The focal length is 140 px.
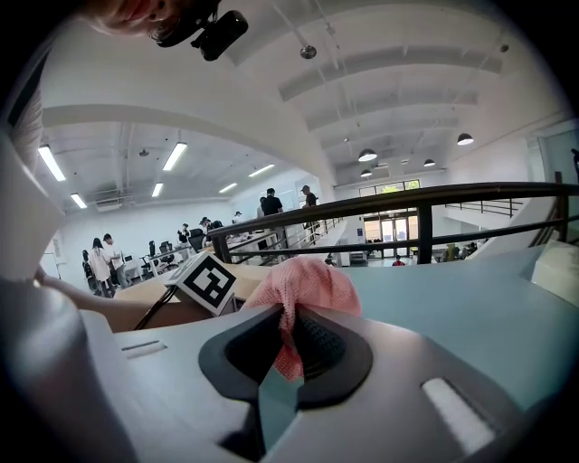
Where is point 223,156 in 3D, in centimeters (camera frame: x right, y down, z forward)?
(-253.3, -306.5, 460.2)

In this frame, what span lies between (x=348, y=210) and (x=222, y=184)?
24.155ft

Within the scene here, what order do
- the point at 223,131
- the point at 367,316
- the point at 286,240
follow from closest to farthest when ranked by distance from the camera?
the point at 367,316 → the point at 223,131 → the point at 286,240

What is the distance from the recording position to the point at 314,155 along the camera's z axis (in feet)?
14.115

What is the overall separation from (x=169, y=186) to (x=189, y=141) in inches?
114.34

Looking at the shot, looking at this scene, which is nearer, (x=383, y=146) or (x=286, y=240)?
(x=286, y=240)

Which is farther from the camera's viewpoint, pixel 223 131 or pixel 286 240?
pixel 286 240

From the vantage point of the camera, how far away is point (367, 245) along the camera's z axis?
63.0 centimetres

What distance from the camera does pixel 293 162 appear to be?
3.147 meters

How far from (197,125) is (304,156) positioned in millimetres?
2977

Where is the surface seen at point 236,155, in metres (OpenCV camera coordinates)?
(-2.071, -3.201, 4.854)

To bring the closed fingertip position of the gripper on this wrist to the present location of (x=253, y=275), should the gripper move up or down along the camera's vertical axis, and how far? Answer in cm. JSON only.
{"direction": "down", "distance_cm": 15.0}

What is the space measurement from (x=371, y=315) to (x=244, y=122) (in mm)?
2435

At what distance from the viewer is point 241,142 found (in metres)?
1.777

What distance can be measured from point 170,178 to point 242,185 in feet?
11.059

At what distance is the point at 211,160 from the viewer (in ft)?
15.022

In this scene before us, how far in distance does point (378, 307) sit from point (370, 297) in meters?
0.045

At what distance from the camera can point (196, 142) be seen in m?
3.256

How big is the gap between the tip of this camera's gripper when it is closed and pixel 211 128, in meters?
2.007

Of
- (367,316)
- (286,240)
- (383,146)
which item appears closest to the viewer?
(367,316)

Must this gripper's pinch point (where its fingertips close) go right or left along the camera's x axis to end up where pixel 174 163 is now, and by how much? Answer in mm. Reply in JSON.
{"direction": "left", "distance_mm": 2852}

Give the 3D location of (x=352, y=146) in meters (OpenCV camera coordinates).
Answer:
(2.810, -3.933, 5.054)

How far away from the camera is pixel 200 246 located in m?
2.694

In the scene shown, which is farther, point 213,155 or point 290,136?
point 213,155

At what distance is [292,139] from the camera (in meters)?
2.929

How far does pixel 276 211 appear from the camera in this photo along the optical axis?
10.285 feet

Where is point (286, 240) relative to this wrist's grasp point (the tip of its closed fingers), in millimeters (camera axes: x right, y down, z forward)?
(-29, 32, 2453)
